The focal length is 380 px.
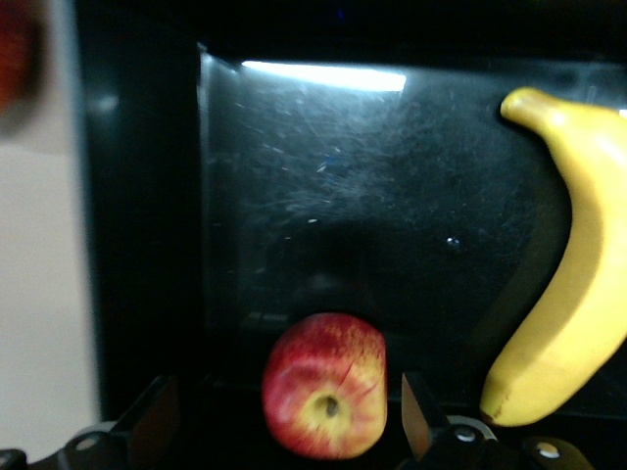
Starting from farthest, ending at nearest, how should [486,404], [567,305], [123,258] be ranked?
[486,404] → [567,305] → [123,258]

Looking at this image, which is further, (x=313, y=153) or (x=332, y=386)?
(x=313, y=153)

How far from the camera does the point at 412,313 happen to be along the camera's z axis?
23.8 centimetres

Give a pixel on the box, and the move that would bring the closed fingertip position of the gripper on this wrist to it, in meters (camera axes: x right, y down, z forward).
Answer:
[295,176], offset (-0.002, -0.099, 0.057)

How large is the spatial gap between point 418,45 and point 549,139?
0.276 feet

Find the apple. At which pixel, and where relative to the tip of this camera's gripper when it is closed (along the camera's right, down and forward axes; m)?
(325, 399), offset (0.015, 0.018, 0.025)

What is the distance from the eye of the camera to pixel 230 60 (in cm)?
20.7

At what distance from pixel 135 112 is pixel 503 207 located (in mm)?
197

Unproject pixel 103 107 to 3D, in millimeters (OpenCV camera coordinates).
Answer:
(-77, -47, 135)

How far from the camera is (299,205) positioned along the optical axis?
22.5 cm

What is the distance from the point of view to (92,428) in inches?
4.54

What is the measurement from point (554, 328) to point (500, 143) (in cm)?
10.7

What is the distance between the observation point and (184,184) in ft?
0.656

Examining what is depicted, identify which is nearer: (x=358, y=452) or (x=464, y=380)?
(x=358, y=452)

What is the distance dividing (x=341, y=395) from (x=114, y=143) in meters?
0.149

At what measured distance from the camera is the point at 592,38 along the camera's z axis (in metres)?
0.185

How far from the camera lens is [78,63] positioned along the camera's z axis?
0.401ft

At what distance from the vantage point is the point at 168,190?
0.608 feet

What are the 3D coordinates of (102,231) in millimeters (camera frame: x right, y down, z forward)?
(-80, -3, 141)
